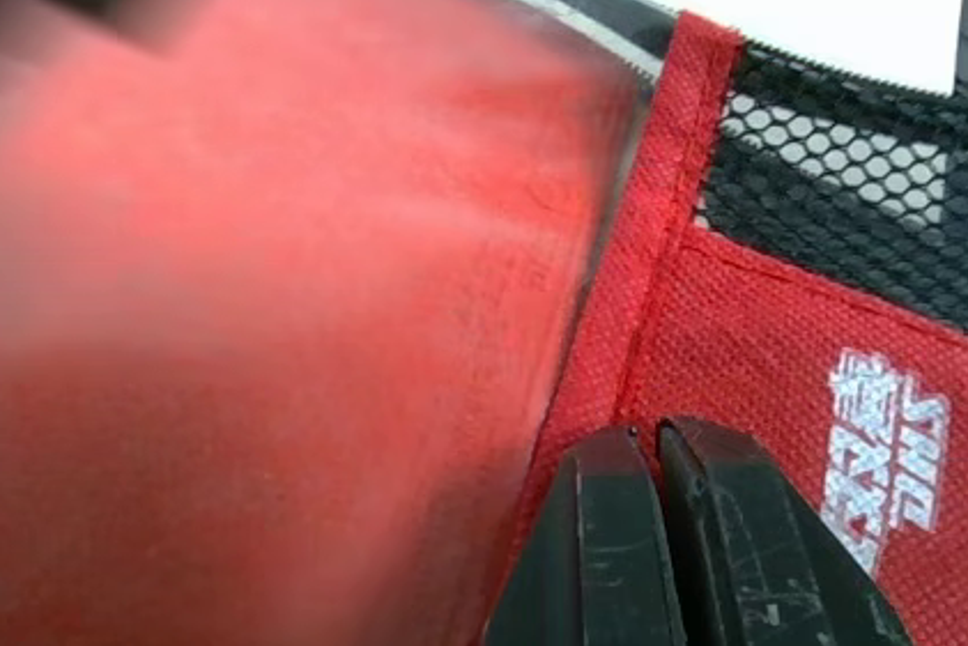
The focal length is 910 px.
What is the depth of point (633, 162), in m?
0.133
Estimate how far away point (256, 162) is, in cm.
12.9
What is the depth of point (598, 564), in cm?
7.1
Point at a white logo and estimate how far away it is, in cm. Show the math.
Position in the image: (888, 460)
Opposite edges: (826, 457), (941, 464)
Size in pixels = sqrt((941 - 826)**2 + (464 - 457)**2) = 115 px
Real size ~ 1.5 cm
Distance = focal length * real size / size in pixels = 910 * 1.5 / 115 = 11.9 cm
